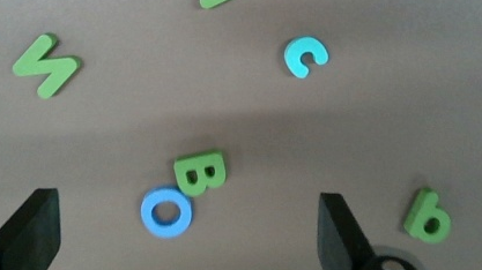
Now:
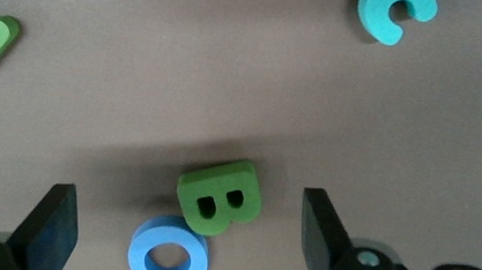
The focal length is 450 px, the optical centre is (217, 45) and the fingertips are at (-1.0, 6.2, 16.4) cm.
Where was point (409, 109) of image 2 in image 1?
[315, 117]
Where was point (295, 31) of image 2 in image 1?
[247, 69]
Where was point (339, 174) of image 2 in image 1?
[274, 158]
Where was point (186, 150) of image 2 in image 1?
[180, 140]
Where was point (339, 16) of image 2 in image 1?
[273, 61]
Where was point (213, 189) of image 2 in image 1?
[196, 165]
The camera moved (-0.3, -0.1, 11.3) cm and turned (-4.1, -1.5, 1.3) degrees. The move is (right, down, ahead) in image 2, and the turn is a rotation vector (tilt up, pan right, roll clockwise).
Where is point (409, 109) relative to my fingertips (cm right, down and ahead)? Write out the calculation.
In image 1: (315, 117)
Lens distortion: small
Corrected for the turn = (315, 117) rotated by (4.1, 1.5, -1.3) degrees = (328, 82)
Parallax in x = 328 - 409 = -81 px
Pixels from centre = 328 - 217 = 111 px
Depth = (focal length × move right - pixels from centre × move ahead) / parallax = (450 × (-0.3) - 111 × 11.3) / (-81) = (-135 - 1254.3) / (-81) = -1389.3 / (-81) = 17.2 cm
Right of the camera = (x - centre x) × depth / focal length = (409 - 217) × 17.2 / 450 = 7.3 cm
Down from the camera = (y - centre y) × depth / focal length = (109 - 45) × 17.2 / 450 = 2.4 cm
From the fingertips = (right, down, depth) - fingertips = (7.3, 2.4, 17.2) - (-1.0, 6.2, 16.4) = (8.3, -3.8, 0.8) cm
Would closing now pinch that exact spot? no
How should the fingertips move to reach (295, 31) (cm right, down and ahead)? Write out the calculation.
In image 1: (247, 69)
Lens distortion: small
Corrected for the turn = (247, 69) rotated by (4.1, 1.5, -1.3) degrees = (259, 36)
Parallax in x = 259 - 295 = -36 px
Pixels from centre = 259 - 217 = 42 px
Depth = (focal length × move right - pixels from centre × move ahead) / parallax = (450 × (-0.3) - 42 × 11.3) / (-36) = (-135 - 474.6) / (-36) = -609.6 / (-36) = 16.9 cm
Right of the camera = (x - centre x) × depth / focal length = (295 - 217) × 16.9 / 450 = 2.9 cm
Down from the camera = (y - centre y) × depth / focal length = (31 - 45) × 16.9 / 450 = -0.5 cm
From the fingertips = (right, down, depth) - fingertips = (2.9, -0.5, 16.9) - (-1.0, 6.2, 16.4) = (3.9, -6.7, 0.5) cm
Would closing now pinch that exact spot? no
